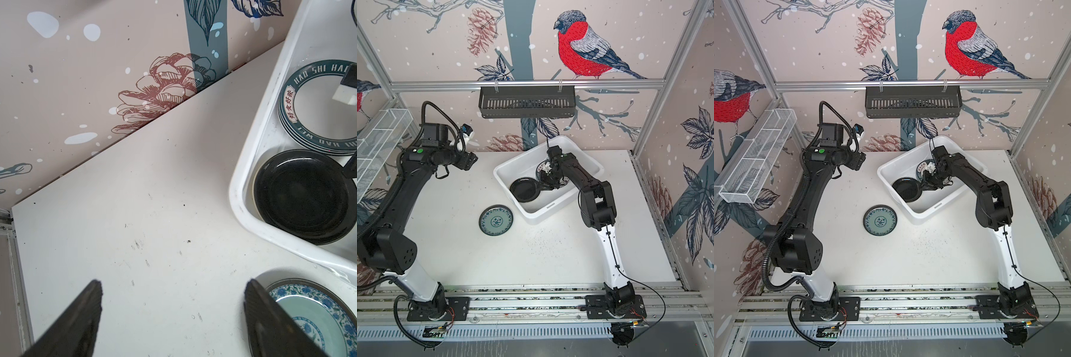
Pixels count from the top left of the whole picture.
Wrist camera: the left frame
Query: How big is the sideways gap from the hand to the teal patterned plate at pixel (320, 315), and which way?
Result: 22.1 cm to the right
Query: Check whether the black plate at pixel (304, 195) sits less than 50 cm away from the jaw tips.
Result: Yep
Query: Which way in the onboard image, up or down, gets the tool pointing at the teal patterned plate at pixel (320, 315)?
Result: Down
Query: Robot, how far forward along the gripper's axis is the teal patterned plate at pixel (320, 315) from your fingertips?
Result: 11.2 cm
